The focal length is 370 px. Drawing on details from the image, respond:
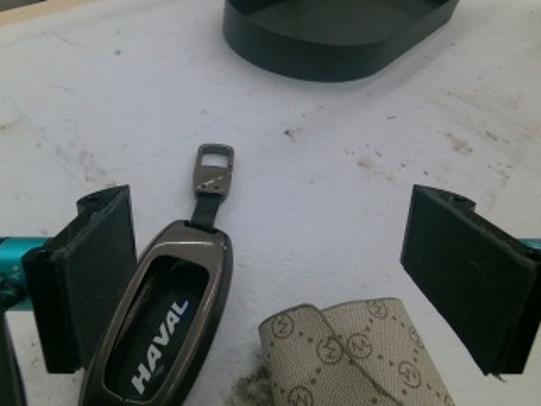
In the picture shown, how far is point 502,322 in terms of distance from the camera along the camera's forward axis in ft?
0.247

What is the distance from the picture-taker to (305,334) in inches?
5.01

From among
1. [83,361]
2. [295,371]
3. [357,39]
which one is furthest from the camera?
[357,39]

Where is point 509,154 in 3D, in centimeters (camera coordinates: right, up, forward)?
(16.0, 3.2, 26.0)

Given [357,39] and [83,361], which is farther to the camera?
[357,39]

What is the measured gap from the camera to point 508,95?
1.026 ft

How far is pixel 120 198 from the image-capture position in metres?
0.094

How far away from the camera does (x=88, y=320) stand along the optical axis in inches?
2.90

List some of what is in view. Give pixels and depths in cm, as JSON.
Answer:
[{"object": "car key fob", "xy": [161, 325], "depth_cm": 13.9}, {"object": "patterned fabric pouch", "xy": [350, 356], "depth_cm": 12.3}]

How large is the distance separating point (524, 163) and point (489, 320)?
0.223m

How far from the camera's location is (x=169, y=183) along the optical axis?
0.199 m

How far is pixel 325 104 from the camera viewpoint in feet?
0.884

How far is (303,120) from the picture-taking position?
0.827ft

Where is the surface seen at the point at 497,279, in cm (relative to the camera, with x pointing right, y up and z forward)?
(4.5, -1.5, 7.6)

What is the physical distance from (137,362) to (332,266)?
0.098 meters

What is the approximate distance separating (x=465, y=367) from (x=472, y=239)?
0.105 m

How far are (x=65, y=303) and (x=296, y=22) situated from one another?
34.3 centimetres

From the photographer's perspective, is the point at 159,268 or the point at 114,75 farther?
the point at 114,75
